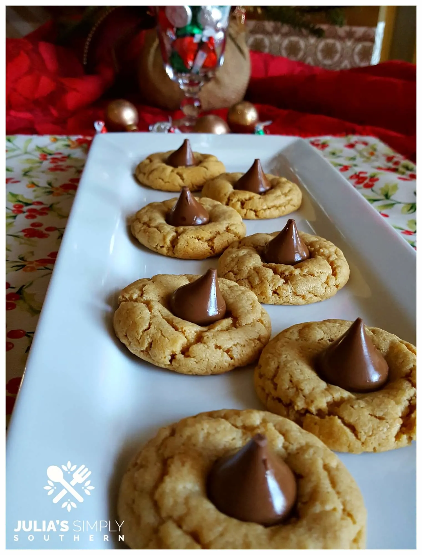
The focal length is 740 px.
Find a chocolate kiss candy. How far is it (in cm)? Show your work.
Position in the image: (252, 484)
Edges: (212, 466), (293, 502)
Span in the image = √((293 - 212)² + (502 - 466)²) = 89 px
Real span ≈ 2.4 cm
Depth = focal length · real span / span in the image = 740 · 2.4 / 89 = 20.0 cm
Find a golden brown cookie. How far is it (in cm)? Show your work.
Position in the image: (196, 518)
Edges: (121, 483), (361, 496)
Span in the image = √((361 - 121)² + (496 - 483)²) = 240 px
Real span ≈ 6.5 cm
Depth = focal length · real span / span in the image = 740 · 6.5 / 240 = 20.0 cm
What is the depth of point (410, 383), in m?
0.226
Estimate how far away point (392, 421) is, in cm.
21.9
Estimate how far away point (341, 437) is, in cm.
21.7
